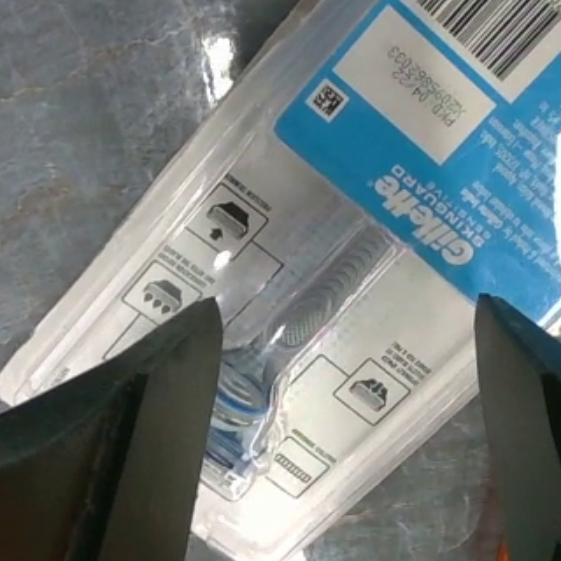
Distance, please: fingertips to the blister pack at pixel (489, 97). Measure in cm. That's about 5.7 centimetres.
